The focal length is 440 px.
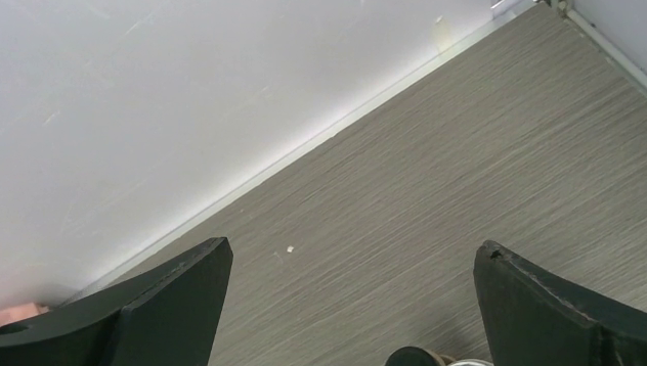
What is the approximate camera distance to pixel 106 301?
9.4 centimetres

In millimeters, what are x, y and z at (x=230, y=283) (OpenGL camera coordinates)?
(-110, -121, -536)

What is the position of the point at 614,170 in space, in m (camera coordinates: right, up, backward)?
(0.266, 0.012, -0.383)

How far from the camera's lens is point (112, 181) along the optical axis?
535 mm

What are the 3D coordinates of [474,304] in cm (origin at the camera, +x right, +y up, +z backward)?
(14.0, -11.2, -39.6)

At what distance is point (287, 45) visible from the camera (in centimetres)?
46.6

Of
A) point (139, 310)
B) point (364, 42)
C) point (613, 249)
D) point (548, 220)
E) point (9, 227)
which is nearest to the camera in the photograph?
point (139, 310)

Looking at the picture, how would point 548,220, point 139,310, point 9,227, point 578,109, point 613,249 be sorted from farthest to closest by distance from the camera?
point 9,227 → point 578,109 → point 548,220 → point 613,249 → point 139,310

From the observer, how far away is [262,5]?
0.423 m

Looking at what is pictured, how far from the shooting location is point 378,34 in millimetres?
490

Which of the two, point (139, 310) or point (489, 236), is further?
point (489, 236)

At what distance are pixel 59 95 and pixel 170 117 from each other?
0.331ft

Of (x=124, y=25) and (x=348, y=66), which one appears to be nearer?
(x=124, y=25)

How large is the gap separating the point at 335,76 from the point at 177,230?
30.2 cm

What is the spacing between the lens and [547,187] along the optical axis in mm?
405

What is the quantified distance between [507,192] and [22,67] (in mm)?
451

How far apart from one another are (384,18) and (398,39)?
0.036m

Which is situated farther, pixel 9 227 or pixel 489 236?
pixel 9 227

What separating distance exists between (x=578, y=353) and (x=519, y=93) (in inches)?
17.05

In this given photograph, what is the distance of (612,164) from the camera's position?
386 mm

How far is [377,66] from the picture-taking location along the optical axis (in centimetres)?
52.5

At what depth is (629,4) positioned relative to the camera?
0.408m
